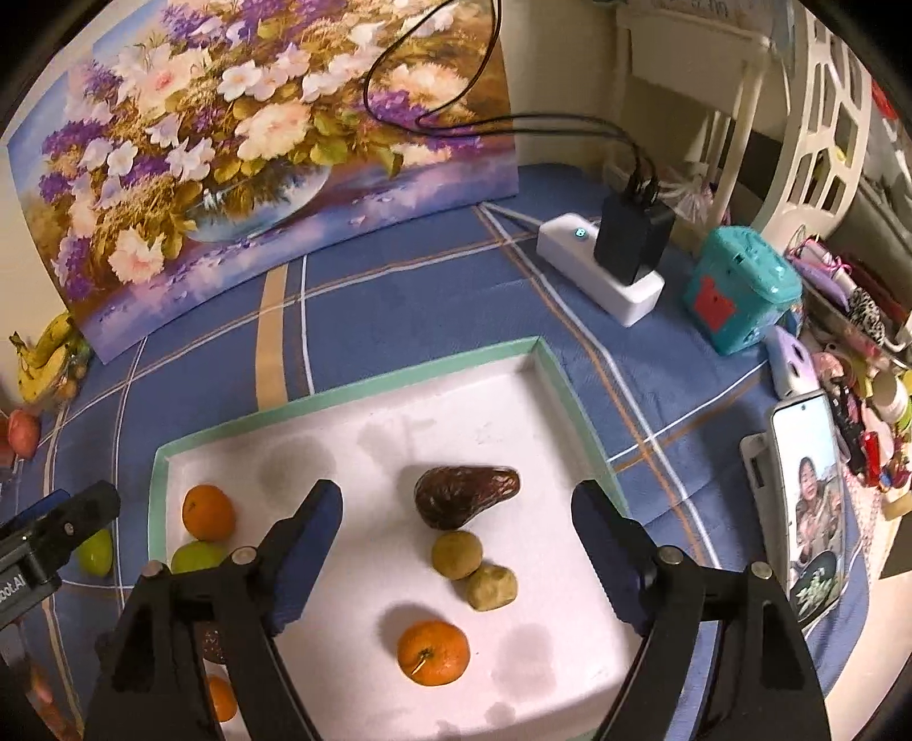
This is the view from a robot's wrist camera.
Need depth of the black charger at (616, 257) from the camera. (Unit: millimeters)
Depth: 221 mm.
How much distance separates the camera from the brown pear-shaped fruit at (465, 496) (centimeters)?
It's about 16 cm away.
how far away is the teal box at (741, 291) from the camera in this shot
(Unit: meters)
Roughly 0.18 m.
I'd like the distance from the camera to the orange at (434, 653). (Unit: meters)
It's roughly 0.12 m from the lens.
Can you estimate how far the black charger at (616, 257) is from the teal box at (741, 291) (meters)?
roughly 0.10 m
